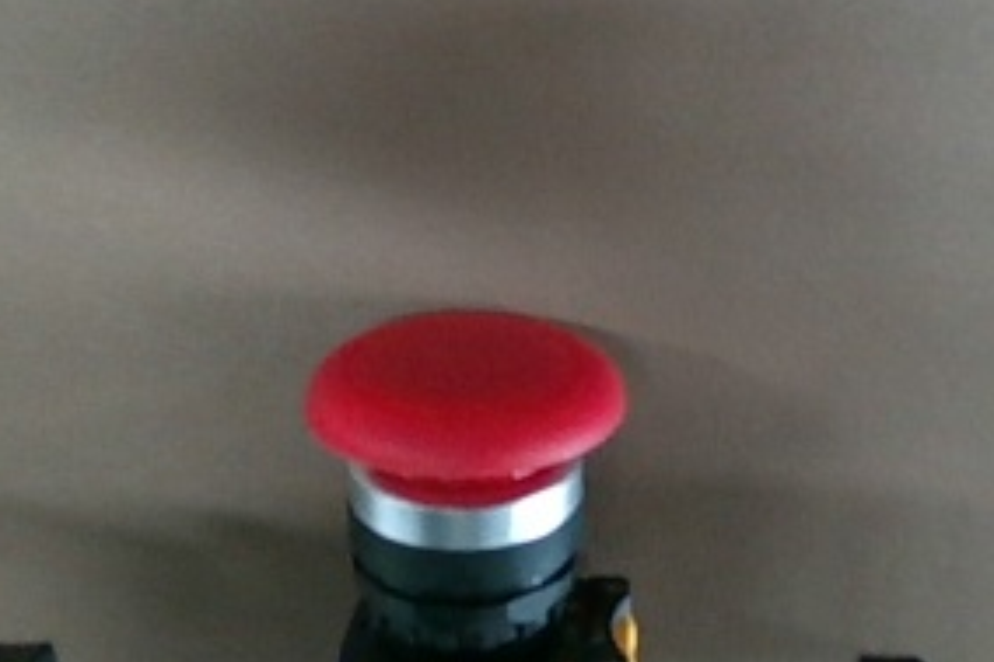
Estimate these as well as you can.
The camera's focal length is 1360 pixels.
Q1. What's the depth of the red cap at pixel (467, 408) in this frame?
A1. I'd say 16.0 cm.

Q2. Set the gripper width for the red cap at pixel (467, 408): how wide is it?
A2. That'd be about 3.8 cm.

